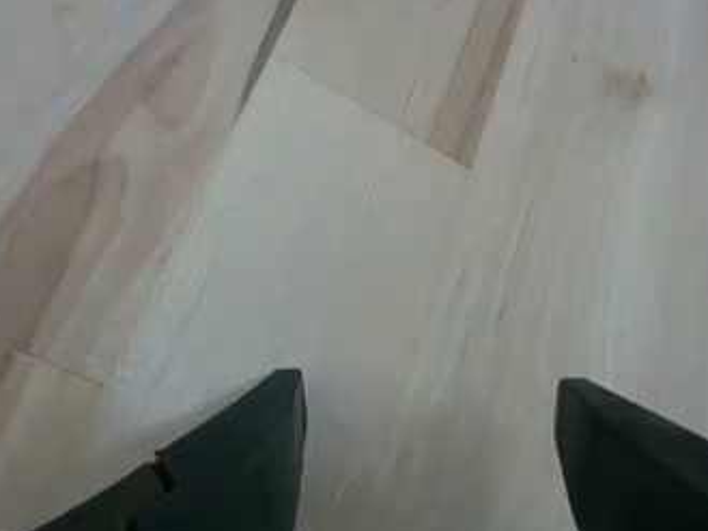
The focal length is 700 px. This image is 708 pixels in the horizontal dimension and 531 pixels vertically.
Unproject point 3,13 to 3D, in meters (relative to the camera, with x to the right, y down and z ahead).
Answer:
(-0.054, -0.038, 0.108)

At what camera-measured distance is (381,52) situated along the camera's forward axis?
13.6 cm

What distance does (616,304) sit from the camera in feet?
0.480

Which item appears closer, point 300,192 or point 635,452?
point 635,452

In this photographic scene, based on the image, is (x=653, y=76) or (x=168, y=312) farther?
(x=653, y=76)

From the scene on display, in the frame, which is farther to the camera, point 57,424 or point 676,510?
point 57,424

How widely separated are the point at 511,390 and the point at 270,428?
0.060 meters

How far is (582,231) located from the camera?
0.482 ft

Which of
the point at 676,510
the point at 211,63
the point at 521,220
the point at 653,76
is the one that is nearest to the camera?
the point at 676,510

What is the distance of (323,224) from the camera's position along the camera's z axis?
12.2 cm

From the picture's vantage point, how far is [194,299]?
4.32 inches

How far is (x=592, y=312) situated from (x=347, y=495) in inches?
2.57

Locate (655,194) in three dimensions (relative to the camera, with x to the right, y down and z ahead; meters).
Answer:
(0.069, -0.016, 0.159)

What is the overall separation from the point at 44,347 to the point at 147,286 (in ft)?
0.056

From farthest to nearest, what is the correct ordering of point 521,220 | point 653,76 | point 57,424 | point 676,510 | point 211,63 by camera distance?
point 653,76, point 521,220, point 211,63, point 57,424, point 676,510

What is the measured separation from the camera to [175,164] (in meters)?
0.114

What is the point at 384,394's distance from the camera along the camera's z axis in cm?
11.9

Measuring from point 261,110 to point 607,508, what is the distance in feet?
0.273

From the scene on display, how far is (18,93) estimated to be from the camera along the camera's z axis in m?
0.106

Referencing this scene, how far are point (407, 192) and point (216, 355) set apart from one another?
0.047 m

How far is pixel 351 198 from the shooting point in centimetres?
12.6

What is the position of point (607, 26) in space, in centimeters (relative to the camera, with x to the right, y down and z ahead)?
(6.1, -5.7, 16.6)

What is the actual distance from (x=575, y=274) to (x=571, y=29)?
59mm
